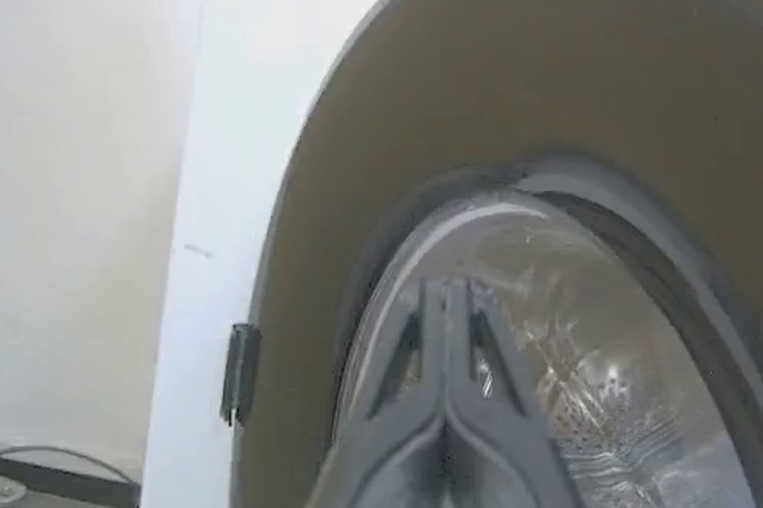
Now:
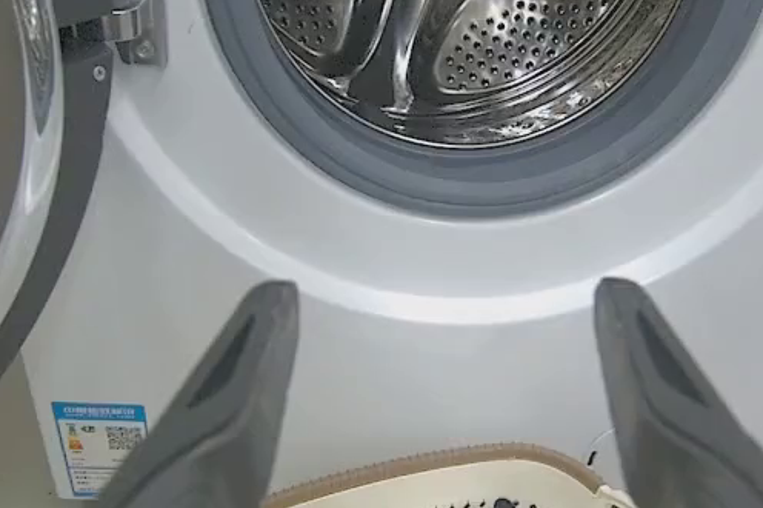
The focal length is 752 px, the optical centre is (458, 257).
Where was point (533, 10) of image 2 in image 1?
[626, 390]
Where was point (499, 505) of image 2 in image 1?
out of view
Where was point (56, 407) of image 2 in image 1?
out of view
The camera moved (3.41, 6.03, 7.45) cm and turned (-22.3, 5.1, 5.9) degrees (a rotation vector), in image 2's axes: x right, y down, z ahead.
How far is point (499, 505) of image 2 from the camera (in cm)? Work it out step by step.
Match in image 1: out of view, so can't triangulate
Depth ≈ 55.4 cm
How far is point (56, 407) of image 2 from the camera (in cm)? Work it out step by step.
Match in image 1: out of view, so can't triangulate
Depth ≈ 56.6 cm
